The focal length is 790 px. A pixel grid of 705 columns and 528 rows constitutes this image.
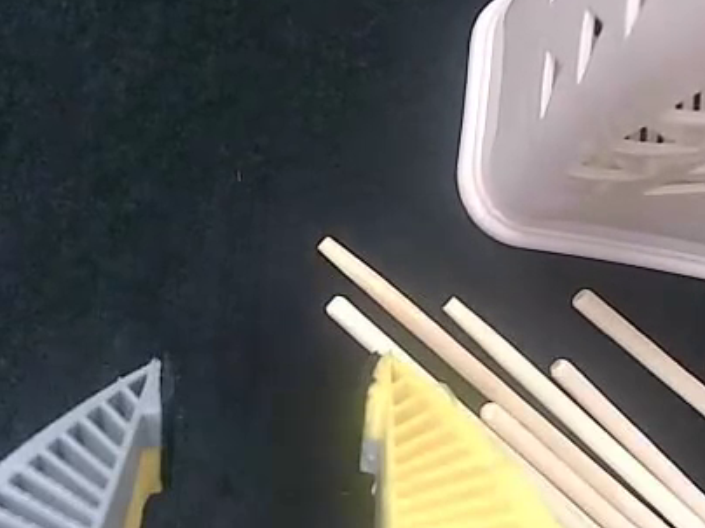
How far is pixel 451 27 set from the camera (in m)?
0.216

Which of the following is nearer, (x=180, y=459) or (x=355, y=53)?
(x=180, y=459)

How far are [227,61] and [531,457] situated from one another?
12.2 cm

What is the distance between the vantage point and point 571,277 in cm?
20.8

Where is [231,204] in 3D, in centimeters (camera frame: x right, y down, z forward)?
(-3.0, -1.5, 19.5)

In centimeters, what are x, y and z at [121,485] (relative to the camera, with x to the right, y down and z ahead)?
(-3.0, 2.9, 10.0)

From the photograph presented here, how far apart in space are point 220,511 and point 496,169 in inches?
4.08

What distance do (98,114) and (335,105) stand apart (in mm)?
60

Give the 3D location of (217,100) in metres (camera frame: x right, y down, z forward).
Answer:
(-0.034, -0.042, 0.199)

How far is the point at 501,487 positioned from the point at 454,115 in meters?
0.127

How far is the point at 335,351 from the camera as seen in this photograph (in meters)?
0.194

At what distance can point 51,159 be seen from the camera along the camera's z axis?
18.7 cm

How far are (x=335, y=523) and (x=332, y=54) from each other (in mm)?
117

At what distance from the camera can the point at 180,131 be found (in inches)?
7.70

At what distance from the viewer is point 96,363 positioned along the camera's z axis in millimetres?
181

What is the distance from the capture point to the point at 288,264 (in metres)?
0.195

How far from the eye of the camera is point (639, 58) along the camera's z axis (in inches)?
5.37

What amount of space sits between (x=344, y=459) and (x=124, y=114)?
0.329 ft

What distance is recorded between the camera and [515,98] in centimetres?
18.7
